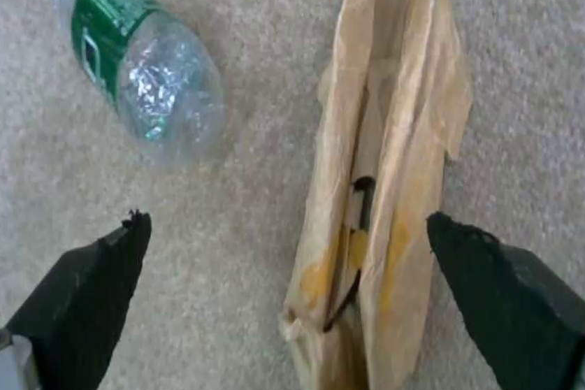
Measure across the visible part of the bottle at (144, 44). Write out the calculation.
True size ≈ 5.7 cm
Edges: (94, 83), (177, 20)
Apparent size = sqrt((177 - 94)^2 + (83 - 20)^2) = 104 px
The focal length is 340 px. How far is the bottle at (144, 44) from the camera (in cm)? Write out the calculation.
Distance from the camera = focal length * true size / apparent size = 340 * 5.7 / 104 = 18.6 cm
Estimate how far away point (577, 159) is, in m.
0.18
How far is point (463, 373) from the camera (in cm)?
18.4
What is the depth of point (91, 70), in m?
0.20
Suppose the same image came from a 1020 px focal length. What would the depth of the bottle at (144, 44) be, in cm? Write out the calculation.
Distance from the camera = focal length * true size / apparent size = 1020 * 5.7 / 104 = 55.9 cm
